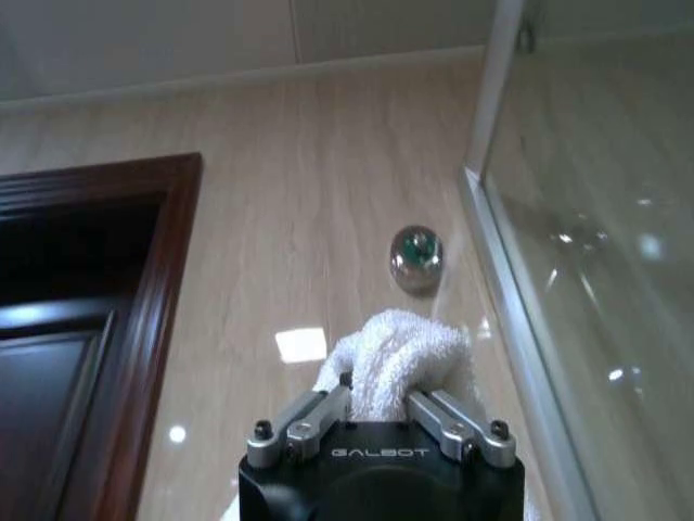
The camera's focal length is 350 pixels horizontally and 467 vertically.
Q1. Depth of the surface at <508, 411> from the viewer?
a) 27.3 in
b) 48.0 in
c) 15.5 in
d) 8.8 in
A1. c) 15.5 in

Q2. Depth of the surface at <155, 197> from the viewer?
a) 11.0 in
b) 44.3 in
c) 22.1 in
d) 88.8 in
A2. c) 22.1 in

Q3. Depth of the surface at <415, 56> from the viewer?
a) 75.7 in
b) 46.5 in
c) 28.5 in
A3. c) 28.5 in

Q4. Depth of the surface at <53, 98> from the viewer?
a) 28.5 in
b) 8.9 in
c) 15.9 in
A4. a) 28.5 in

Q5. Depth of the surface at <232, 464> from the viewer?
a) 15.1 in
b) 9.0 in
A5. a) 15.1 in

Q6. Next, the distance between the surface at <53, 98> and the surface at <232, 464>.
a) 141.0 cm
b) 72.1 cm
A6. b) 72.1 cm

